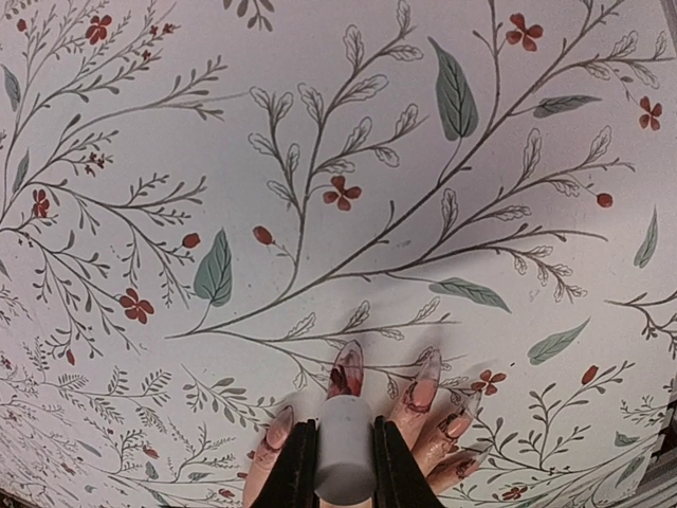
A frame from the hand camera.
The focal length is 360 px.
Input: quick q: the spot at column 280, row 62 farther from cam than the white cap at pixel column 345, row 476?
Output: Yep
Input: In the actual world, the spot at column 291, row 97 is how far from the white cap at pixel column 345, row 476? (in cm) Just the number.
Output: 11.2
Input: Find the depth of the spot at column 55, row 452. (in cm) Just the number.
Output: 21.9
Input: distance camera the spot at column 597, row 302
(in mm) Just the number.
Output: 125
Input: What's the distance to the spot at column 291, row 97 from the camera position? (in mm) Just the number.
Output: 113
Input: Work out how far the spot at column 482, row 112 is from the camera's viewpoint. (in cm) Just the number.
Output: 10.8
